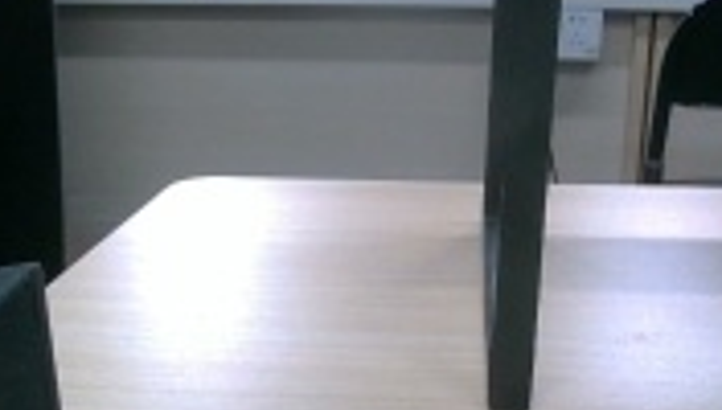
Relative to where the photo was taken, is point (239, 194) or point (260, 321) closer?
point (260, 321)

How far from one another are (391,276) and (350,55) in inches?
45.94

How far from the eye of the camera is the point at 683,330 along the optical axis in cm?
33.4

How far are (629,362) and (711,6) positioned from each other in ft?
2.481

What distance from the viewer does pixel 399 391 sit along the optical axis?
298 millimetres

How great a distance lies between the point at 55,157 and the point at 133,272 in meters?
0.936

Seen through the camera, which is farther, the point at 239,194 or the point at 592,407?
the point at 239,194

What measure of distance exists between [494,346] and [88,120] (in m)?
1.442

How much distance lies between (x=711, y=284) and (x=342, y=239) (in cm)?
17.6

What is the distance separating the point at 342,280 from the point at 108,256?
4.76 inches

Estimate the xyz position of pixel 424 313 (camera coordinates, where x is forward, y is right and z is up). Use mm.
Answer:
(359, 26, -44)

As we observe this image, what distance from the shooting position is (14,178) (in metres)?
1.289

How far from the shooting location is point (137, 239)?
0.455m

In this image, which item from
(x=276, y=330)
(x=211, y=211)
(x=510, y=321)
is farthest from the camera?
(x=211, y=211)

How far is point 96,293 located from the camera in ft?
1.280

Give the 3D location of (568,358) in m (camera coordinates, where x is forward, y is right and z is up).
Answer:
(0.315, 0.074, -0.055)

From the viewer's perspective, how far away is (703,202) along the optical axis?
495 mm

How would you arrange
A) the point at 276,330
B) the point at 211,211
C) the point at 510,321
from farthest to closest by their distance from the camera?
the point at 211,211, the point at 276,330, the point at 510,321

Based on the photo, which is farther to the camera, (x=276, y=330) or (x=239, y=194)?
(x=239, y=194)

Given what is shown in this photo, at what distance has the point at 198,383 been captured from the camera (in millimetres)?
307

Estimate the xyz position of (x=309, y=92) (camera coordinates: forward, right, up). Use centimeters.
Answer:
(155.0, -8.6, 19.2)

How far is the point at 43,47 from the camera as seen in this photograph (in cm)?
126.4

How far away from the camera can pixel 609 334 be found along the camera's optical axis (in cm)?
33.3
